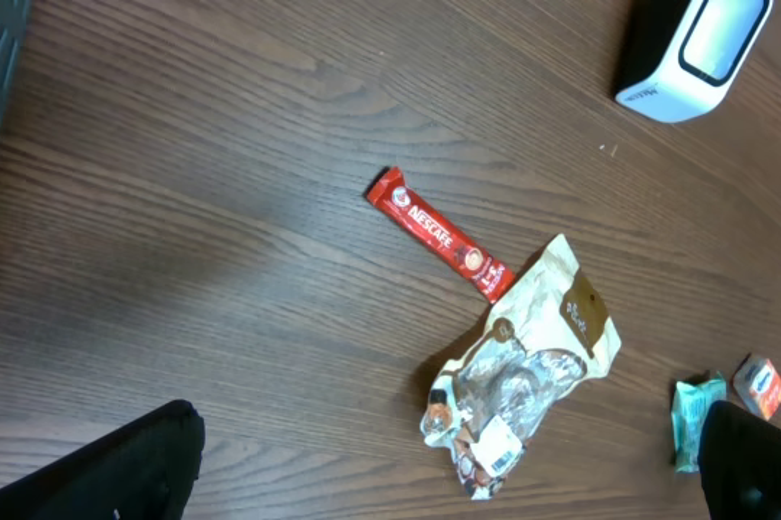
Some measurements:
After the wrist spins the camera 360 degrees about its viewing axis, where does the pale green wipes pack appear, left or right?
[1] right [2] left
[1] right
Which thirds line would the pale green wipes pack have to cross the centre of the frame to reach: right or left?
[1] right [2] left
[2] left
